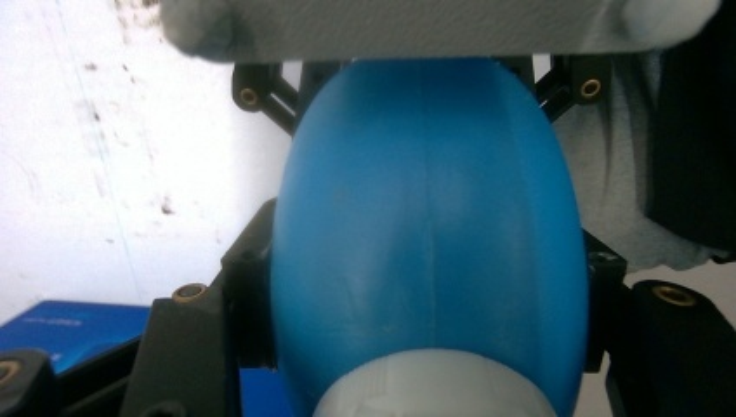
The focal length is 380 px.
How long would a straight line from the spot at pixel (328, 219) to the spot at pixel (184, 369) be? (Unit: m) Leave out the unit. 0.032
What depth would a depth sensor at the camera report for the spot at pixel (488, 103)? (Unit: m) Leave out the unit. 0.073
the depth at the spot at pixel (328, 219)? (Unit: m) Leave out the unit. 0.069
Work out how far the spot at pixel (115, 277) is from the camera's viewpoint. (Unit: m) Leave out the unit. 0.300
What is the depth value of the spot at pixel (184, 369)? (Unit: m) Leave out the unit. 0.056
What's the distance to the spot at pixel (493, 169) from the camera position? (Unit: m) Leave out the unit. 0.067
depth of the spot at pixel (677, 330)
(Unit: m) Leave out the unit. 0.062
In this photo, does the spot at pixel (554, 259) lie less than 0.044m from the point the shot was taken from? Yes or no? No
